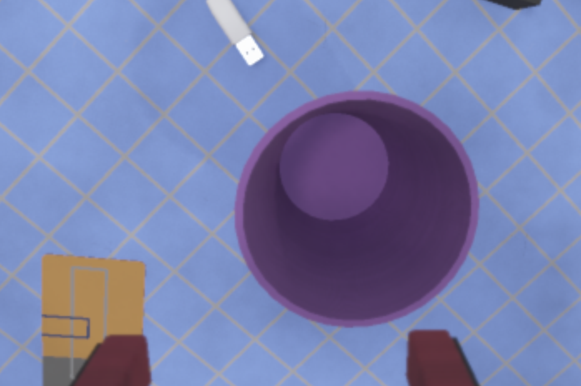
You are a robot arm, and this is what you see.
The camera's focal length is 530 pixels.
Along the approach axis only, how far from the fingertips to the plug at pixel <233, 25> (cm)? That'd be 16.8 cm.
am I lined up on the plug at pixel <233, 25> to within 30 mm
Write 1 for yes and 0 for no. 0
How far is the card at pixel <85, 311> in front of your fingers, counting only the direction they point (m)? 0.164 m more.
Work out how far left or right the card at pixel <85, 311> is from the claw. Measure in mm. Estimate: 115 mm left.
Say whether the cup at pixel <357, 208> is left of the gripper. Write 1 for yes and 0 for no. 0
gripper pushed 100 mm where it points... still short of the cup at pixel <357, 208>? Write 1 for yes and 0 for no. 1
